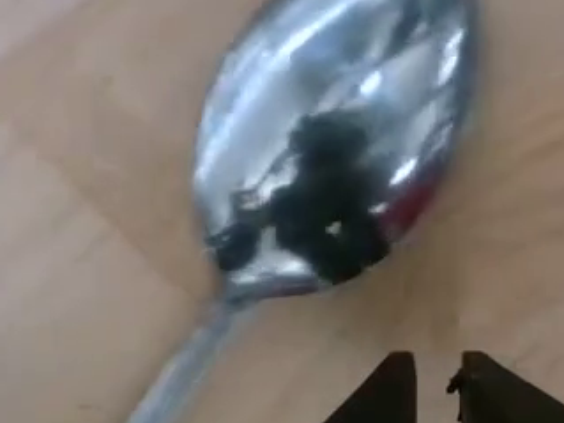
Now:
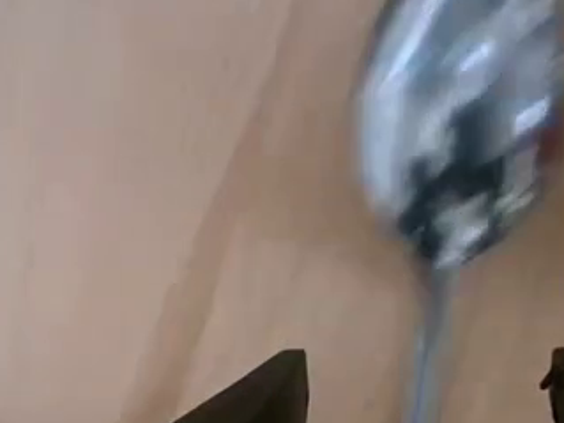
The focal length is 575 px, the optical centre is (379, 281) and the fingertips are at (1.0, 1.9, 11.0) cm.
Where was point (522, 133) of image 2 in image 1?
[388, 184]
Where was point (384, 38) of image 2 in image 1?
[284, 9]
